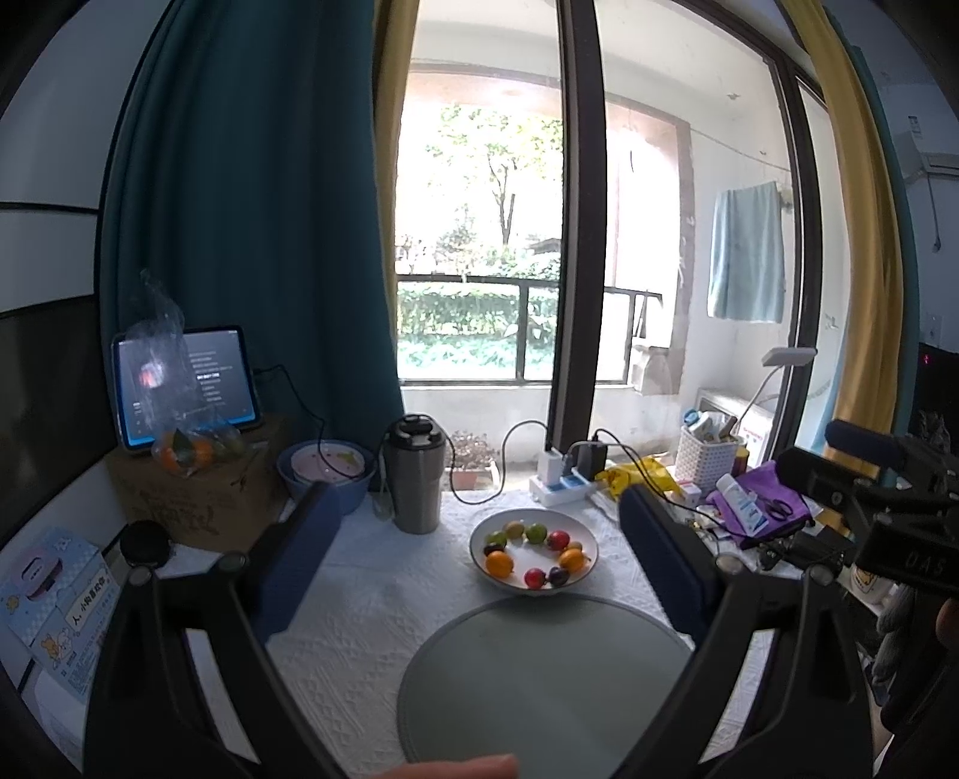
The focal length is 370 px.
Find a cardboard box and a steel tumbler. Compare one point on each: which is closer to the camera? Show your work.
Cardboard box: at (198, 492), depth ≈ 35.6 cm
Steel tumbler: at (415, 474), depth ≈ 48.7 cm
Comparison: 35.6 < 48.7
Closer to the camera: cardboard box
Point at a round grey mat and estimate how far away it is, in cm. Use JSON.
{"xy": [540, 684], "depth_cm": 27.5}
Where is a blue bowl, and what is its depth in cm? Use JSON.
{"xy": [327, 471], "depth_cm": 55.4}
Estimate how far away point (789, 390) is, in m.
0.84
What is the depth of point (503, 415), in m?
2.11
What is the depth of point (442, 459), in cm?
50.3
